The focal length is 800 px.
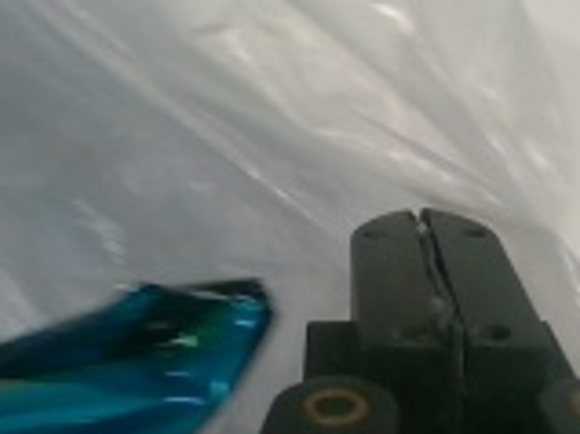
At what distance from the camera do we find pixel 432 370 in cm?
7.9

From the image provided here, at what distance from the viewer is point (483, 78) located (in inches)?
7.43

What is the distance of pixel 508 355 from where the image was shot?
7.8 centimetres

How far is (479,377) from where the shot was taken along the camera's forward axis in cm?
7.8

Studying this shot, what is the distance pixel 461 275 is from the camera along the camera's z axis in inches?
3.60

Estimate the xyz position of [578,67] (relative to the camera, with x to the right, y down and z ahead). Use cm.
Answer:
(7.1, -3.7, 19.0)

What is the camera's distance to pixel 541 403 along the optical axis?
0.231 feet

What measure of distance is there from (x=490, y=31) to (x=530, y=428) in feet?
0.474

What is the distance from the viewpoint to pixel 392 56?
0.188 meters

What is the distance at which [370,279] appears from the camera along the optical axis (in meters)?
0.093

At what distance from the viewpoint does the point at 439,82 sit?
0.609 ft

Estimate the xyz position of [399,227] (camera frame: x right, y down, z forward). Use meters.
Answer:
(0.016, 0.002, 0.112)

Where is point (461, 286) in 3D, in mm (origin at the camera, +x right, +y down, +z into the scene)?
(20, 8, 89)
